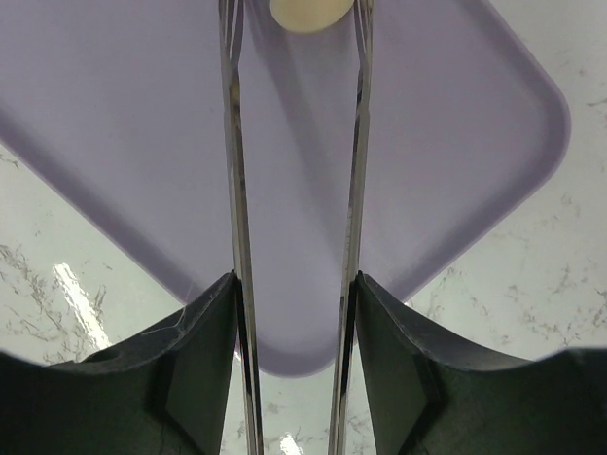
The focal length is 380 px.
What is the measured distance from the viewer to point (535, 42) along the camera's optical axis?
19.0 centimetres

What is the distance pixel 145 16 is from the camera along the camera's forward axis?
0.19 metres

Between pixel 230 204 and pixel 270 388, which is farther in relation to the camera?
pixel 270 388

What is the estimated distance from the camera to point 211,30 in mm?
193

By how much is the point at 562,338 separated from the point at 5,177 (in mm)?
347

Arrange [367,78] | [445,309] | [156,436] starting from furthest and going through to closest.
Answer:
[445,309] → [367,78] → [156,436]

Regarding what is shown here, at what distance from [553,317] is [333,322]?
13.4cm

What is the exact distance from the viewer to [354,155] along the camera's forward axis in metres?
0.20

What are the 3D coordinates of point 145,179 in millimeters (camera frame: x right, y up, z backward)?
(-89, 27, -212)

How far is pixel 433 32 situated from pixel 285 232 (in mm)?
129

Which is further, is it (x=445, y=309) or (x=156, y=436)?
(x=445, y=309)

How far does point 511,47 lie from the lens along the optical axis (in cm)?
18.9

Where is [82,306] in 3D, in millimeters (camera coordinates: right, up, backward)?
(-139, -50, -236)

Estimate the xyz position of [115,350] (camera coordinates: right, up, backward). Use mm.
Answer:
(-39, -25, -78)

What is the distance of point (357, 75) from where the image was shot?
0.20 meters

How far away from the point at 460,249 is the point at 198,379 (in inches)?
6.60

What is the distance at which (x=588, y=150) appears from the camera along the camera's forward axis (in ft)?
0.67

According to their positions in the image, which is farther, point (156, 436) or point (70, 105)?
point (70, 105)

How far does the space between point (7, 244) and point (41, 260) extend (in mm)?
22

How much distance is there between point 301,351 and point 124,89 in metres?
0.18

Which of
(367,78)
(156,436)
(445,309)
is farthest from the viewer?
(445,309)

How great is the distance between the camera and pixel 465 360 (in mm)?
69

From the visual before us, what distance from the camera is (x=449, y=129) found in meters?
0.20
